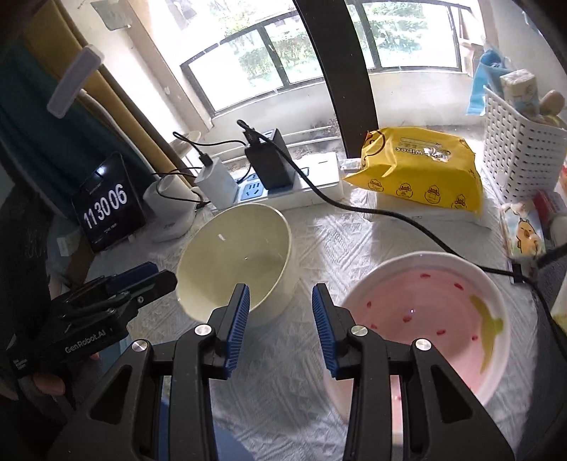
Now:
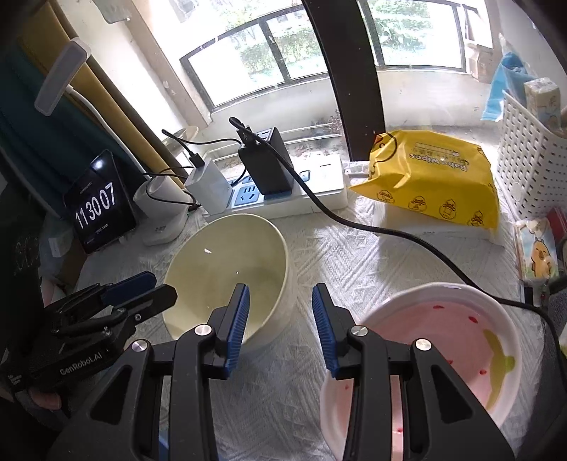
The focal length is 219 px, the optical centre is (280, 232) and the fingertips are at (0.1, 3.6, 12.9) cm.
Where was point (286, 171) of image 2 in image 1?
[289, 166]
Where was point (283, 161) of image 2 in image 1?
[286, 157]
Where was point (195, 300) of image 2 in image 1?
[205, 286]
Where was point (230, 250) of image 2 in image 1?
[237, 240]
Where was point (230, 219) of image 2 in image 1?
[236, 210]
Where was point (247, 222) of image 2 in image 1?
[253, 211]
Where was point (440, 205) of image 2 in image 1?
[425, 190]
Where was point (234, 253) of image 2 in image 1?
[240, 242]
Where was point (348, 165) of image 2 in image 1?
[344, 162]
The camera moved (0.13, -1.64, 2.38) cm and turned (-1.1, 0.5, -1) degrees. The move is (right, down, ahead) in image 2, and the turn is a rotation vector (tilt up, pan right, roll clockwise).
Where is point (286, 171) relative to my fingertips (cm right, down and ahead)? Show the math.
Match in image 1: (289, 166)
Lens distortion: small
With the camera's turn undone = (289, 166) rotated by (1.1, -0.5, 1) degrees = (288, 162)
Parallax in y = 162 - 171 = -9 px, too small to triangulate
Estimated depth: about 22.5 cm
Right of the camera: about 0.7 cm
Down from the camera: about -6.4 cm
From the fingertips = (right, down, depth) - fingertips = (0.7, -6.4, 22.5) - (0.1, 3.6, 12.9) = (0.6, -10.0, 9.6) cm
If I closed now, would that point be between the fingertips? no
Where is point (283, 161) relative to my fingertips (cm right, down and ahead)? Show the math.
Match in image 1: (286, 157)
Lens distortion: small
With the camera's turn undone = (286, 157) rotated by (1.1, -0.5, 1) degrees = (285, 152)
Parallax in y = 152 - 161 = -9 px, too small to triangulate
Estimated depth: about 21.1 cm
Right of the camera: about 0.3 cm
Down from the camera: about -7.1 cm
From the fingertips = (right, down, depth) - fingertips = (0.3, -7.1, 21.1) - (0.1, 3.6, 12.9) = (0.2, -10.7, 8.2) cm
If I closed now, would that point be between the fingertips? no
